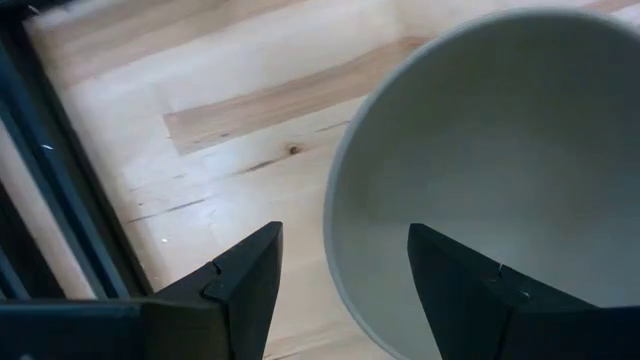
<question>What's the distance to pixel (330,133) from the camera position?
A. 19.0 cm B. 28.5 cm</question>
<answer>A. 19.0 cm</answer>
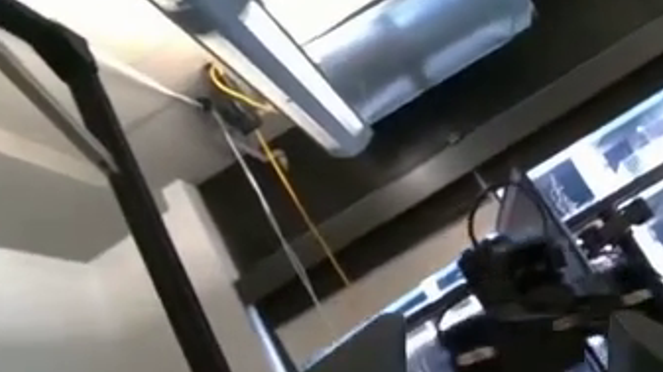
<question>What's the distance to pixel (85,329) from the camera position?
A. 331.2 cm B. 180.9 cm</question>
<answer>A. 331.2 cm</answer>
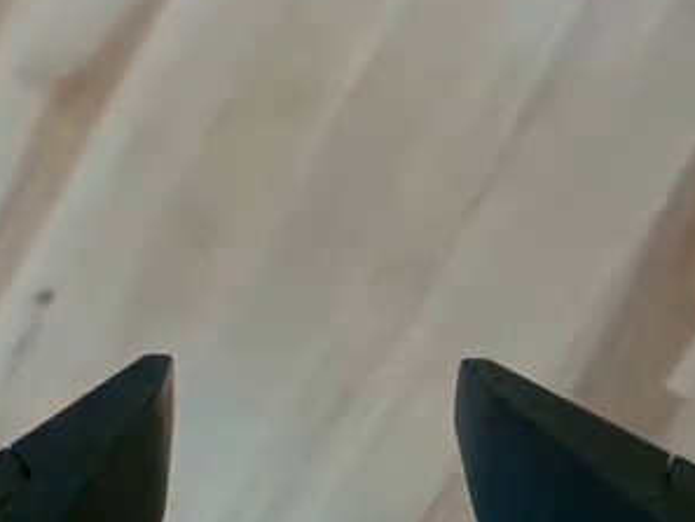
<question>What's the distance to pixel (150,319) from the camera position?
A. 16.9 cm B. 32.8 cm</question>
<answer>B. 32.8 cm</answer>
